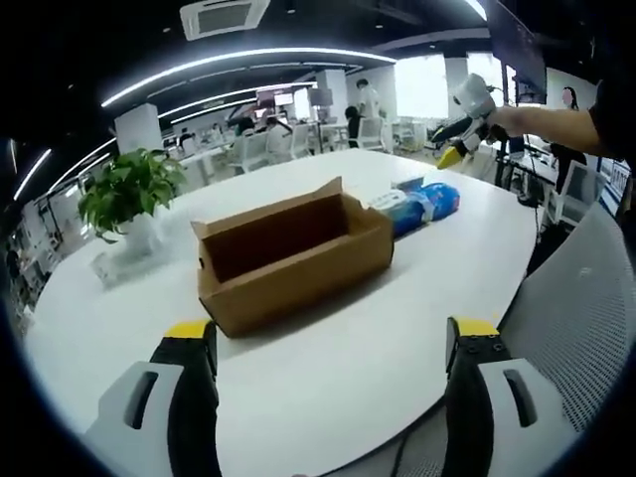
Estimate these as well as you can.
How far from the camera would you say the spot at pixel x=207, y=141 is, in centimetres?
approximately 472.0 centimetres
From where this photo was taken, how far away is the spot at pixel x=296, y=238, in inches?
approximately 16.0 inches
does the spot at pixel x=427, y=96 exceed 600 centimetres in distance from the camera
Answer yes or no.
no
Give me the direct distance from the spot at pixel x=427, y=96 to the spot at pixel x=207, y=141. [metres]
approximately 5.951 metres
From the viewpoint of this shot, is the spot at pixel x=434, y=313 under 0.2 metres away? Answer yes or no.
no
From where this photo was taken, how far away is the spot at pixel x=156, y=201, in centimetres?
approximately 42.4 centimetres
